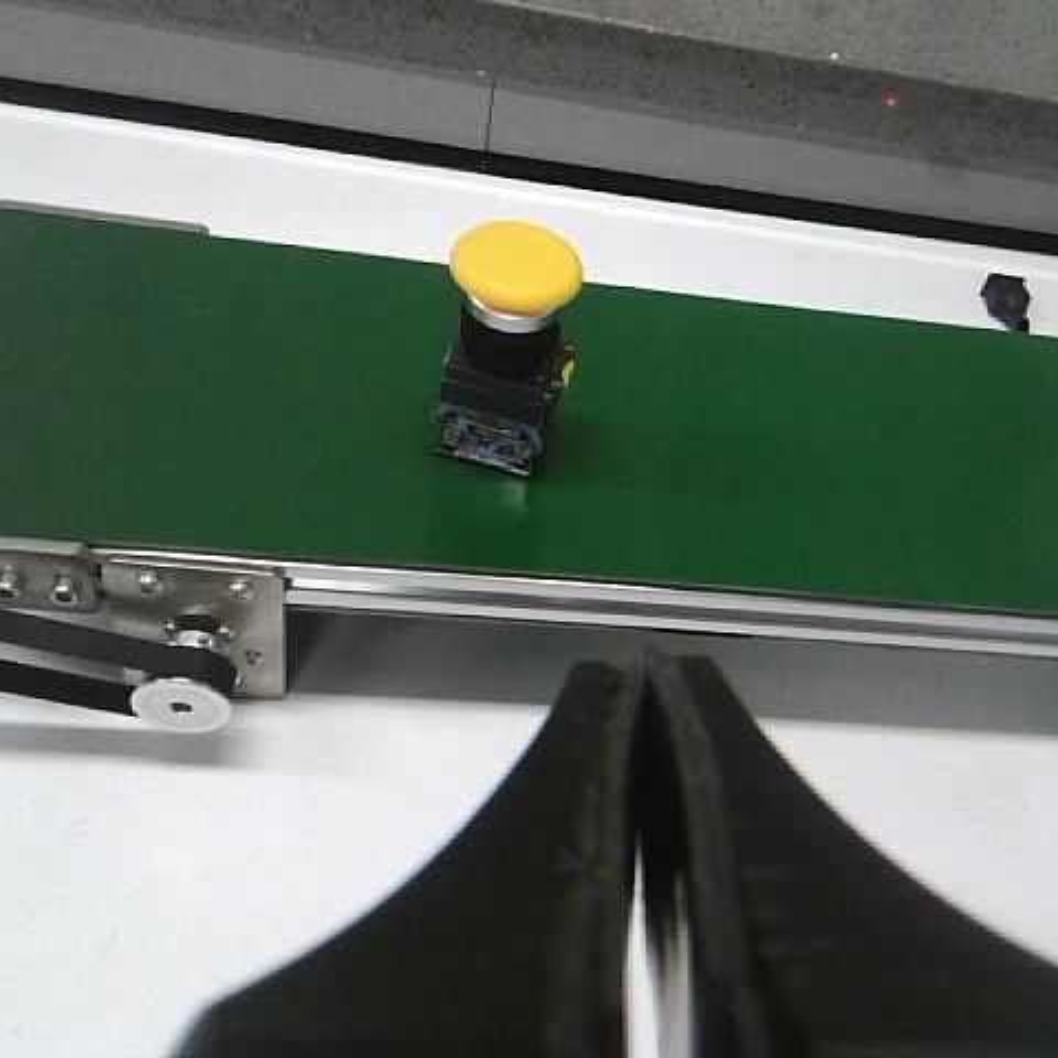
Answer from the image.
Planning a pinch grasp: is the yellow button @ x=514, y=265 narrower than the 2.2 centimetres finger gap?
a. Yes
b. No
b
